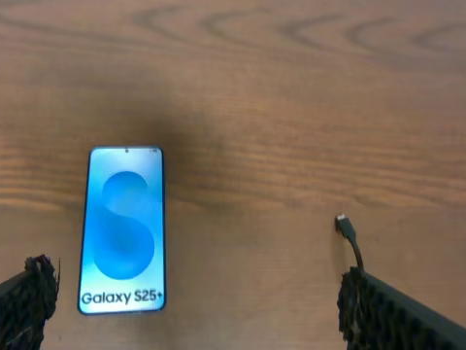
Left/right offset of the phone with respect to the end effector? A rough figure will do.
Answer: That's 7 cm to the left.
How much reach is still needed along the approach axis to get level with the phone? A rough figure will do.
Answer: Approx. 16 cm.
